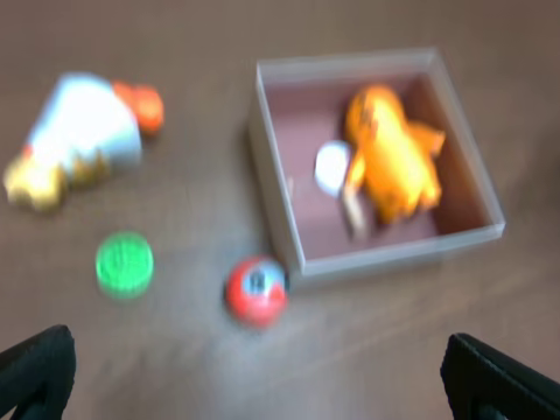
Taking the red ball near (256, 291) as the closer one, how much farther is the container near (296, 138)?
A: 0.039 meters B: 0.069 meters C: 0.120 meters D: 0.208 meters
C
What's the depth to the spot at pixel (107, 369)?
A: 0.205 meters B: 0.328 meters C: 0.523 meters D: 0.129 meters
B
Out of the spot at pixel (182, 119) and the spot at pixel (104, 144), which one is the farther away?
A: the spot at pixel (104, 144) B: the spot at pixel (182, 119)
B
